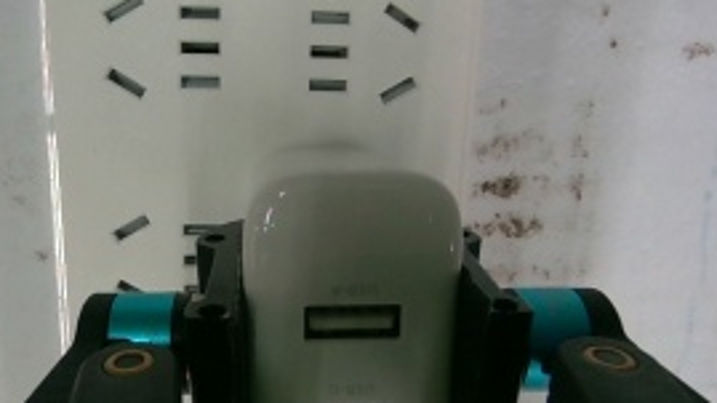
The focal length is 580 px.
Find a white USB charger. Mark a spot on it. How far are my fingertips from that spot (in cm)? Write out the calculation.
Where the fingertips would meet: pixel (322, 305), depth ≈ 11.2 cm
White USB charger: pixel (353, 238), depth ≈ 8.7 cm
Ahead = object depth - fingertip depth = 8.7 - 11.2 = -2.5 cm
Right of the fingertips ≈ 0.3 cm
Down from the fingertips ≈ -1.1 cm
Straight-line distance = √(ahead² + right² + down²) = √((-2.5)² + 0.3² + (-1.1)²) = 2.7 cm
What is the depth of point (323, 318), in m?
0.089
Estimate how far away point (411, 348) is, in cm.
9.0
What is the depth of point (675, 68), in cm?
14.8
